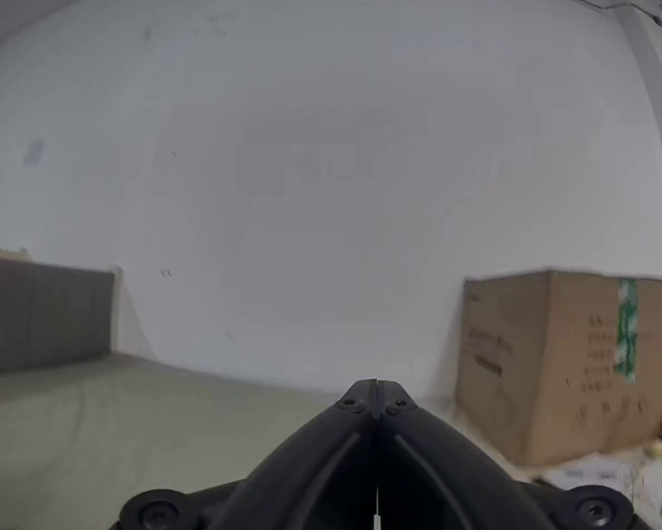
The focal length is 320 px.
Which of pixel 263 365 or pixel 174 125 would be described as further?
pixel 174 125

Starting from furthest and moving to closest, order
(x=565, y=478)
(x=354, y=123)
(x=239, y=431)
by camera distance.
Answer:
(x=354, y=123) → (x=239, y=431) → (x=565, y=478)

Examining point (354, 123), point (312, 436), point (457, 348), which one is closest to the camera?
point (312, 436)

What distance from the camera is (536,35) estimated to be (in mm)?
1265

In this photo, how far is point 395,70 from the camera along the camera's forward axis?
4.287 feet

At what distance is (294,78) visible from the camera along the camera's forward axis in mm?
1337

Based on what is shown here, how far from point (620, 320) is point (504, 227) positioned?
2.350ft

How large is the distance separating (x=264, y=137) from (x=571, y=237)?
1479 millimetres

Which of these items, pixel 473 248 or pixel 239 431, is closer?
pixel 239 431

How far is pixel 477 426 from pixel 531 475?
0.953ft

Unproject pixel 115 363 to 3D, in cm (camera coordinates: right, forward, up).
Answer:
(-85.4, 103.5, -38.6)

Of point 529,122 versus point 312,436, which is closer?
point 312,436

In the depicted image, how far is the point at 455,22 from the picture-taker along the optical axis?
1313 mm

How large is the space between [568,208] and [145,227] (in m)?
1.965

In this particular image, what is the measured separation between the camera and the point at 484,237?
1204mm

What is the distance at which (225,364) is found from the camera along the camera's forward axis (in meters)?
1.215

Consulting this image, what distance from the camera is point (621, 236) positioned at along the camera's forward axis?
1.144m

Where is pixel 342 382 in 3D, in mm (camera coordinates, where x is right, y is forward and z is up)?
(35, 1184, -460)

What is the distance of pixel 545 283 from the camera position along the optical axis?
598 mm

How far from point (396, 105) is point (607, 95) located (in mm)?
1365

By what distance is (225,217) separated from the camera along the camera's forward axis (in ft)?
4.203

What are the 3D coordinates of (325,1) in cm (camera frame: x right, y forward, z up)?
(-8.1, 138.8, 148.2)

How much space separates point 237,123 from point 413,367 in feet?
4.282
